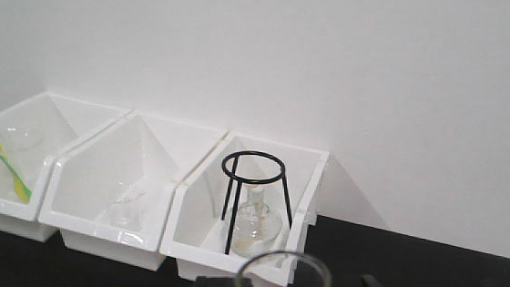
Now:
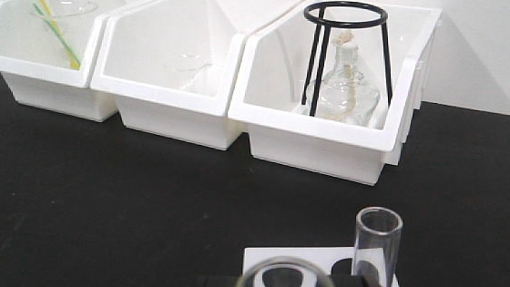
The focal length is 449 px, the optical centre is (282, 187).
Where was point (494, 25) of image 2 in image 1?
[367, 166]
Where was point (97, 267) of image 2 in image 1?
out of view
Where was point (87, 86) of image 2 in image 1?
[35, 219]
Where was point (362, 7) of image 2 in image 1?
[268, 157]
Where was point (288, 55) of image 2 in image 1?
[209, 189]
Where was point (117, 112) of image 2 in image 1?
[58, 234]
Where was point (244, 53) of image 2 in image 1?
[174, 201]
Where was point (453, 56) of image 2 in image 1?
[340, 185]
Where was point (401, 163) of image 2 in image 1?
[298, 280]
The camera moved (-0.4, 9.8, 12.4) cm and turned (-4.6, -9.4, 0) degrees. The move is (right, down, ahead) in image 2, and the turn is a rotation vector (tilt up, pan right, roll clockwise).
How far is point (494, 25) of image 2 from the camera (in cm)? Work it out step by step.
Match in image 1: (367, 166)
Lens distortion: small
With the camera's turn undone = (367, 166) rotated by (4.6, 9.4, 0) degrees = (447, 128)
Shift in y = 128 - 25 = 103 px
Pixels from centre = 128 - 187 = -59 px
Depth = (focal length * move down - pixels from centre * move ahead) / shift = (449 * 9.8 - (-59) * 12.4) / 103 = (4400.2 - (-731.6)) / 103 = 5131.8 / 103 = 49.8 cm
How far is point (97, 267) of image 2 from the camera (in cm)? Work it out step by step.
Match in image 1: out of view, so can't triangulate
Depth by eye ≈ 33.6 cm
